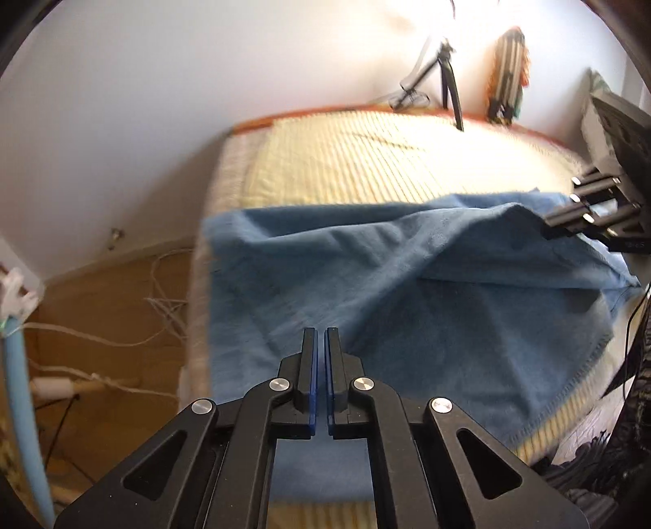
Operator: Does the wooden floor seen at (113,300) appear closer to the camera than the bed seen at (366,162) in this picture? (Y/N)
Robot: N
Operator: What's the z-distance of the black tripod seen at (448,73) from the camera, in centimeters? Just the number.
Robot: 31.3
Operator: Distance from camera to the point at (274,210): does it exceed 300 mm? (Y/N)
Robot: N
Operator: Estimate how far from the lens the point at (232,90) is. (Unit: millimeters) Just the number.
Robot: 371
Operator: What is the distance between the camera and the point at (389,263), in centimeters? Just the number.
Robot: 16.5
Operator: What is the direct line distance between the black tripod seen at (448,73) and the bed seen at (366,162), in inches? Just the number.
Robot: 11.9
